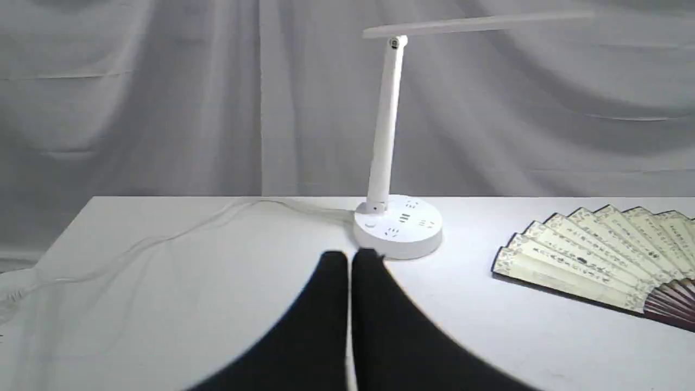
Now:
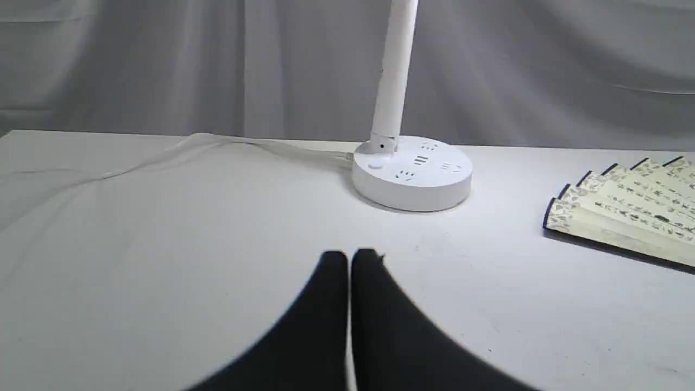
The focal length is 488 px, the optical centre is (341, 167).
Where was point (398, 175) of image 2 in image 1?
[387, 232]
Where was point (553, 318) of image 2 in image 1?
[488, 340]
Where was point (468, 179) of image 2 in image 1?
[439, 233]
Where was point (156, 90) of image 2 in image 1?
[185, 133]
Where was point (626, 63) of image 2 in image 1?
[596, 95]
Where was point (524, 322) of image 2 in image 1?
[468, 344]
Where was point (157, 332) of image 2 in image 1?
[228, 357]
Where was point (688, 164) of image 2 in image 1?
[613, 211]
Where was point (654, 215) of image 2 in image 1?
[576, 257]
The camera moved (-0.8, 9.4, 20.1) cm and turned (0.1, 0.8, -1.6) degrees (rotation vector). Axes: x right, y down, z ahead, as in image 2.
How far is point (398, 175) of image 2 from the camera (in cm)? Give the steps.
Match in image 1: (387, 232)
Lens distortion: small
With the camera's turn undone = (387, 232) rotated by (-0.1, -0.8, 1.6) degrees = (378, 234)
Disparity in y = 234 - 175 = 59 px
Pixels from centre = 234 - 167 = 67 px
Depth = (focal length · move down - pixels from centre · move ahead) / disparity = (488 · 9.4 - 67 · 20.1) / 59 = (4587.2 - 1346.7) / 59 = 3240.5 / 59 = 54.9 cm
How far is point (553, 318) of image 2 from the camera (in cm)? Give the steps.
Match in image 1: (488, 340)
Lens distortion: small
With the camera's turn undone = (488, 340) rotated by (-0.1, -0.8, 1.6) degrees = (476, 344)
Disparity in x = 476 - 553 = -77 px
Pixels from centre = 476 - 341 = 135 px
Depth = (focal length · move right - pixels from centre · move ahead) / disparity = (488 · (-0.8) - 135 · 20.1) / (-77) = (-390.4 - 2713.5) / (-77) = -3103.9 / (-77) = 40.3 cm
